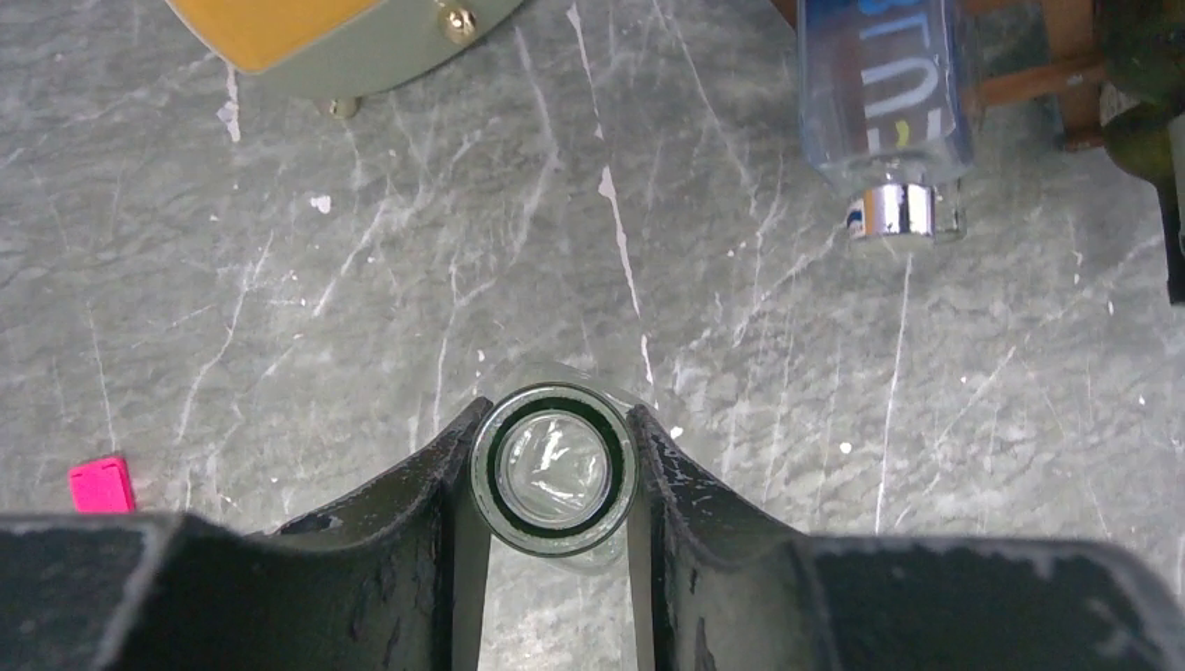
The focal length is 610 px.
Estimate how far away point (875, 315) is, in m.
0.402
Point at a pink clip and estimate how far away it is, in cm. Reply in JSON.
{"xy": [101, 482], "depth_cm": 32.9}
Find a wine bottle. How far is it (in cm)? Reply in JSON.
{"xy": [1138, 122], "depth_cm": 35.2}
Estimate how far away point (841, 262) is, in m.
0.404
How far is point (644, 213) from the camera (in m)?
0.393
